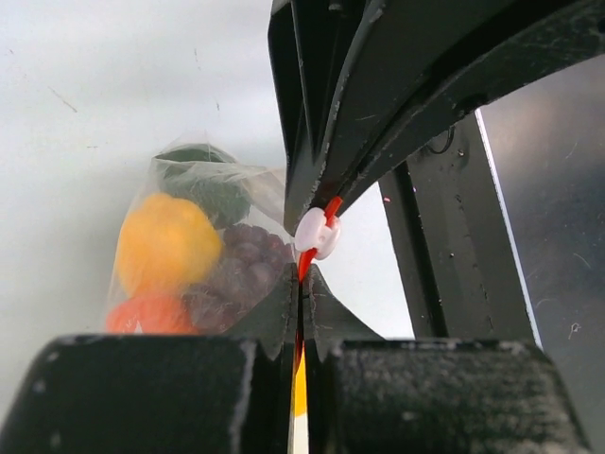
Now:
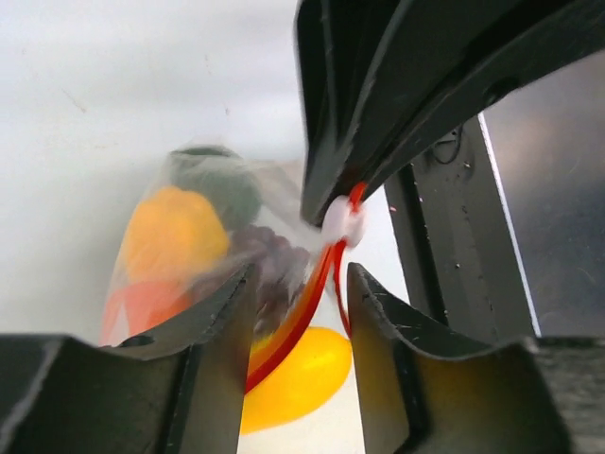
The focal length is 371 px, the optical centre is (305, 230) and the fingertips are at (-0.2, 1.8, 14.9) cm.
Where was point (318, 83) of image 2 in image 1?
[294, 94]
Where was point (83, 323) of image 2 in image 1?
[87, 320]
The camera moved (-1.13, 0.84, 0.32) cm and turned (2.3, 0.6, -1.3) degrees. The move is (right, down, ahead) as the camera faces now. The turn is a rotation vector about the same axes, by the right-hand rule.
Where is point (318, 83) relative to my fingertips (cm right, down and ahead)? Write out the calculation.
Match in image 1: (294, 94)
Lens distortion: small
Corrected for the turn = (294, 94) rotated by (-2.3, -0.6, 1.3) degrees = (293, 110)
Disparity in y = 110 − 83 = 27 px
Pixels from centre = 110 − 230 = -120 px
Depth = (focal length × move down − pixels from centre × move ahead) ÷ disparity = (371 × 0.84 − (-120) × 0.32) ÷ 27 = (311.64 − (-38.4)) ÷ 27 = 350.04 ÷ 27 = 13.0 cm
Right of the camera = (x − centre x) × depth ÷ focal length = (318 − 305) × 13.0 ÷ 371 = 0.5 cm
Down from the camera = (y − centre y) × depth ÷ focal length = (83 − 230) × 13.0 ÷ 371 = -5.2 cm
From the fingertips = (right, down, depth) − fingertips = (0.5, -5.2, 13.0) − (-0.2, 1.8, 14.9) = (0.7, -7.0, -1.9) cm
Would closing now pinch that exact spot? no
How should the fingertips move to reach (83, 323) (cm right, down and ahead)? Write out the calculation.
Match in image 1: (87, 320)
Lens distortion: too large to triangulate
Depth by eye ≈ 31.6 cm
Right of the camera ≈ -19.2 cm
Down from the camera ≈ 8.1 cm
From the fingertips = (right, down, depth) − fingertips = (-19.2, 8.1, 31.6) − (-0.2, 1.8, 14.9) = (-19.0, 6.3, 16.7) cm
Would closing now pinch that exact spot? no
